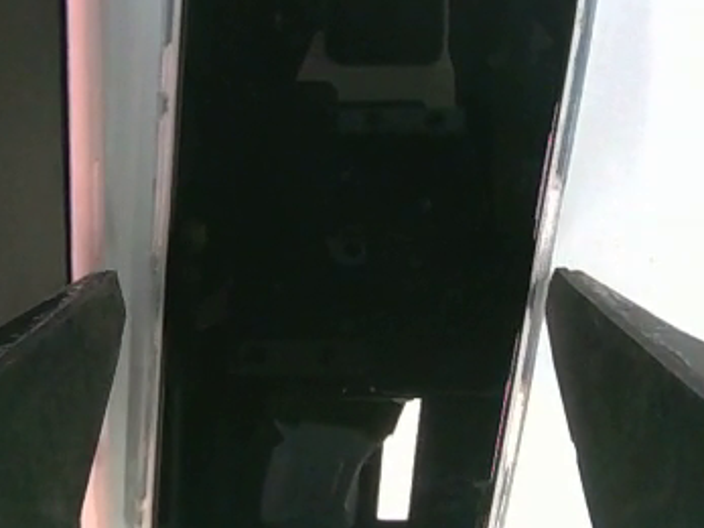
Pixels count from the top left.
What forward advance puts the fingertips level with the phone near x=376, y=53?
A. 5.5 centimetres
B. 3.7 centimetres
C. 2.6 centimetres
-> C.
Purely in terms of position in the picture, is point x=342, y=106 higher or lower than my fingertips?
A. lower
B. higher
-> B.
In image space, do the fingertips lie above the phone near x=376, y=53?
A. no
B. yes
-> A.
